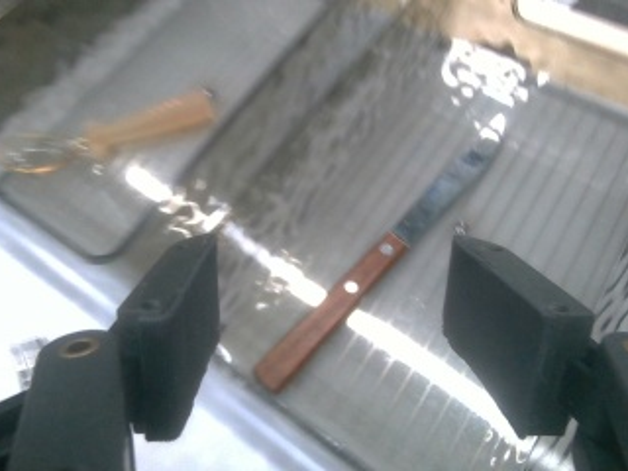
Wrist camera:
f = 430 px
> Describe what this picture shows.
A robot gripper's dark fingers are over a shiny metal surface with a wooden-handled knife on it, and another tan-handled utensil lies to the left.
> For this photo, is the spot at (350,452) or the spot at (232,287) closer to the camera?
spot at (350,452)
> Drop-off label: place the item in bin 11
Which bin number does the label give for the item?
Bin 11
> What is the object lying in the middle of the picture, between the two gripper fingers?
It is a knife with a brown wooden handle and a metal blade.
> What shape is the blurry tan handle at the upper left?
Long and narrow
